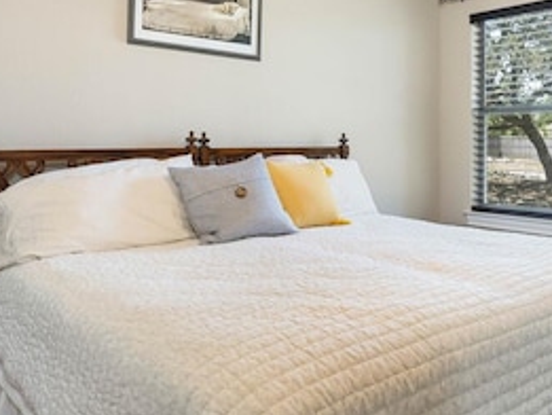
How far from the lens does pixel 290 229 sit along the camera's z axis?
8.05 ft

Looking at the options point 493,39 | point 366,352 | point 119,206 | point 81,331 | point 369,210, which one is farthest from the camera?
point 493,39

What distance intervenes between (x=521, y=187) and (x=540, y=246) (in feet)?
6.11

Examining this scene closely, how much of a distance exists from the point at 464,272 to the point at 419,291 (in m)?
0.28

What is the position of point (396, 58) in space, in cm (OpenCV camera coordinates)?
(87, -107, 378)

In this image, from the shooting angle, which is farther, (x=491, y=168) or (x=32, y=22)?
(x=491, y=168)

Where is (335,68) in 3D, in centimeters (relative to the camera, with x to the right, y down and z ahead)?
(40, -90, 350)

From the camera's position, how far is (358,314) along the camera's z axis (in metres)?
1.36

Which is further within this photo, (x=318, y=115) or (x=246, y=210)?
(x=318, y=115)

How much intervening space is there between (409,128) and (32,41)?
2.43 meters

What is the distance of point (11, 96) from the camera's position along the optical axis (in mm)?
2550

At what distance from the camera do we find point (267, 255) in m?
2.05

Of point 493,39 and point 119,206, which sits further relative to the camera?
point 493,39

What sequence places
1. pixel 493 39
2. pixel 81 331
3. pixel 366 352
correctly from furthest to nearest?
1. pixel 493 39
2. pixel 81 331
3. pixel 366 352

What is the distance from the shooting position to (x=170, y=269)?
1.90m

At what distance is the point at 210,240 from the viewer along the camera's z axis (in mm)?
2334

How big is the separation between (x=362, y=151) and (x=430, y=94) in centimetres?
80

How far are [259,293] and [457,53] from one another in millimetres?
3020

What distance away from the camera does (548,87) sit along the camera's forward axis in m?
3.40

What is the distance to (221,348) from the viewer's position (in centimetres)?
122

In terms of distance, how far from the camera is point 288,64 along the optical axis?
331 centimetres

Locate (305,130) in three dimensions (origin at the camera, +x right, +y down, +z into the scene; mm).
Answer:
(204, -490, 3433)

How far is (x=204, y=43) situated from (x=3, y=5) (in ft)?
2.96
